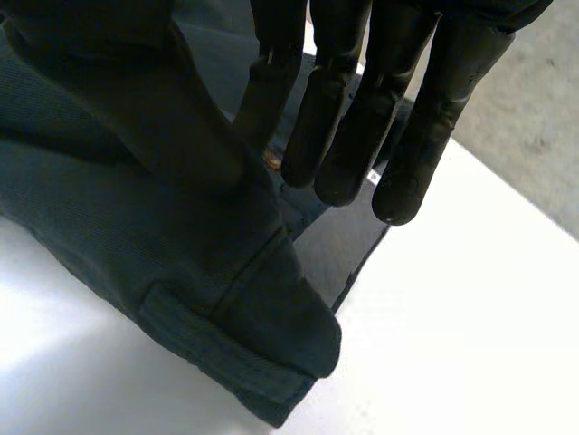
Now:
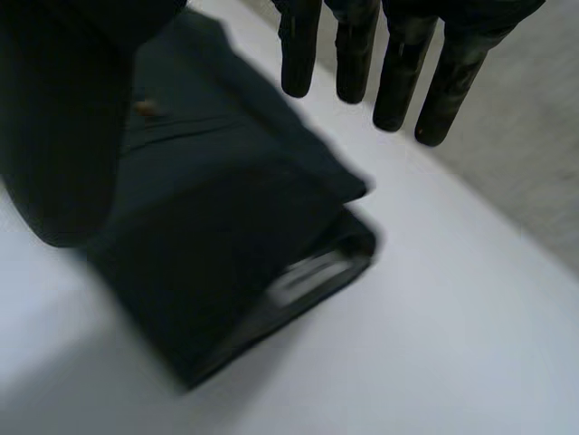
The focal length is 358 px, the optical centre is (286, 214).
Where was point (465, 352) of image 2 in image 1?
out of view
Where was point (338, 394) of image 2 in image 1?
out of view
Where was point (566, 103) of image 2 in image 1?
out of view
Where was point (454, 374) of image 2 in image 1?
out of view
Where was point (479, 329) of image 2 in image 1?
out of view
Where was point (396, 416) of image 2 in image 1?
out of view
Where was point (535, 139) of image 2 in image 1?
out of view
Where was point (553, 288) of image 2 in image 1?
out of view
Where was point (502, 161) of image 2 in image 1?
out of view
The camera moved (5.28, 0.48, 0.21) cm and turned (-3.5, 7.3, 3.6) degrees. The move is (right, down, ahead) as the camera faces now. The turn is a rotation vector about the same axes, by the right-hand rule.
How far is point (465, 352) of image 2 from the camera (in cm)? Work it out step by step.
Match in image 1: out of view, so can't triangulate
Depth by eye ≈ 27.7 cm
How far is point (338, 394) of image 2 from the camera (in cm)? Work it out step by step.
Match in image 1: out of view, so can't triangulate
Depth by eye ≈ 19.1 cm
